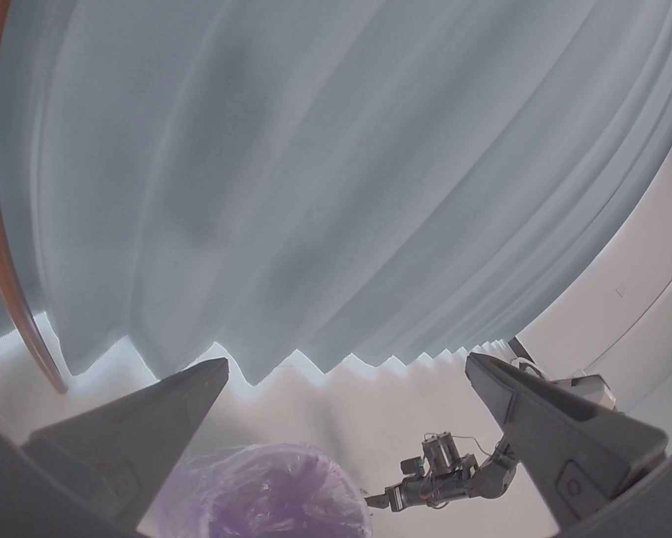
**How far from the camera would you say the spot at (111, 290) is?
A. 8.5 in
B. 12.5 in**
B

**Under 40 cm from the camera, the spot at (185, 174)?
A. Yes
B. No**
A

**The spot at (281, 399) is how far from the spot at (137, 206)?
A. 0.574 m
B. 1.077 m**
A

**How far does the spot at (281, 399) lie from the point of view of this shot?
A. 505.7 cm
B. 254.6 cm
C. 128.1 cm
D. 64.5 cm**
D

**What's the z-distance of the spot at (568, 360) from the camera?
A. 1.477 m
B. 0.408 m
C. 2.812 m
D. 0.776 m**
A

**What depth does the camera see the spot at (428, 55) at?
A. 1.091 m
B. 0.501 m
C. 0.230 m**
C

